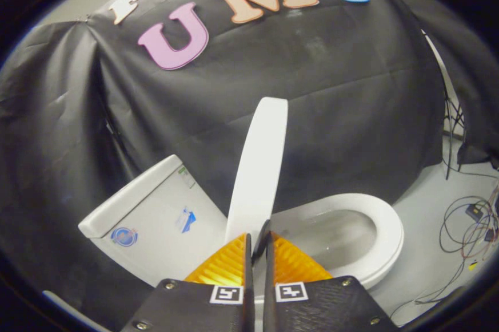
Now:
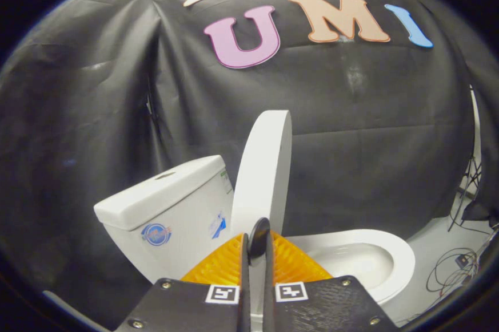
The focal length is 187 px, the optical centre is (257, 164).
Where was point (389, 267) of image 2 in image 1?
[373, 236]
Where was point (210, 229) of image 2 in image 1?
[177, 224]
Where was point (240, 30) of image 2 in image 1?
[169, 32]
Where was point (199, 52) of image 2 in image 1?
[140, 63]
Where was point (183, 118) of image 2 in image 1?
[142, 128]
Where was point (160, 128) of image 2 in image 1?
[123, 143]
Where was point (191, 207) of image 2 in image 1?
[152, 208]
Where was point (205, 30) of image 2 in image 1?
[139, 41]
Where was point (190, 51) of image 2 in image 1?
[132, 64]
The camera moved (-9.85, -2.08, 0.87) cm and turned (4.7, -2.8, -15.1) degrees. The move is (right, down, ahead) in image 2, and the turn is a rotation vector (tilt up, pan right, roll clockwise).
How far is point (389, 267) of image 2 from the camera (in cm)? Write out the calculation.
Same point in image 1: (373, 236)
Lens distortion: too large to triangulate
Depth ~ 30.9 cm
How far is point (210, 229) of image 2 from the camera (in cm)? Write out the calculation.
Same point in image 1: (177, 224)
Lens distortion: too large to triangulate
Depth ~ 36.6 cm
